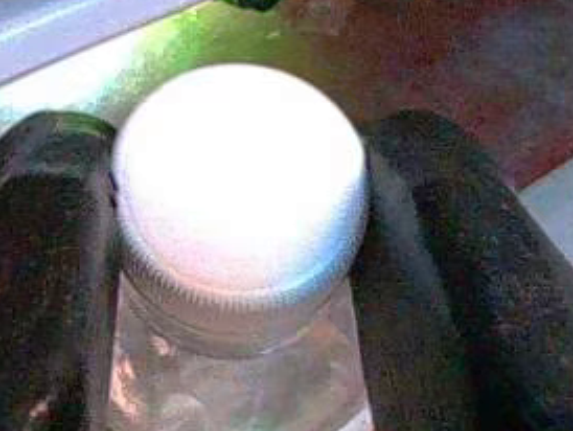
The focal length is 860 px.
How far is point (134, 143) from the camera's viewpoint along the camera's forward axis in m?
0.090

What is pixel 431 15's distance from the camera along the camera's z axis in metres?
0.433

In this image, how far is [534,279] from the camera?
7.0 cm

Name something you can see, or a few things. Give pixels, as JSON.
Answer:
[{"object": "white-capped clear glass jar", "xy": [237, 247]}]

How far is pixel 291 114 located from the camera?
0.299 feet

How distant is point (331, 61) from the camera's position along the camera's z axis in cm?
41.1

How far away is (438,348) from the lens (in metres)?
0.070

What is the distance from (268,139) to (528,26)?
35.8 centimetres

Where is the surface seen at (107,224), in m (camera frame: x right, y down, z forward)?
(-0.017, 0.001, 0.080)

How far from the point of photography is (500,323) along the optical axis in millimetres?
66

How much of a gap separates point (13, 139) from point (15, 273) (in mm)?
35

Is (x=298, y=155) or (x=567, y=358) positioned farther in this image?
(x=298, y=155)

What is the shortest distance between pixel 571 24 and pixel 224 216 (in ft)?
1.209

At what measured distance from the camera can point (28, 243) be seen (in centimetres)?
7.0

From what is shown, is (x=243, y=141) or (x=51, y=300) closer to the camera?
(x=51, y=300)

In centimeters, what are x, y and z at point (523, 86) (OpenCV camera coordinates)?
(10.2, -5.7, 38.5)

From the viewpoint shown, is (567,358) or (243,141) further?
(243,141)
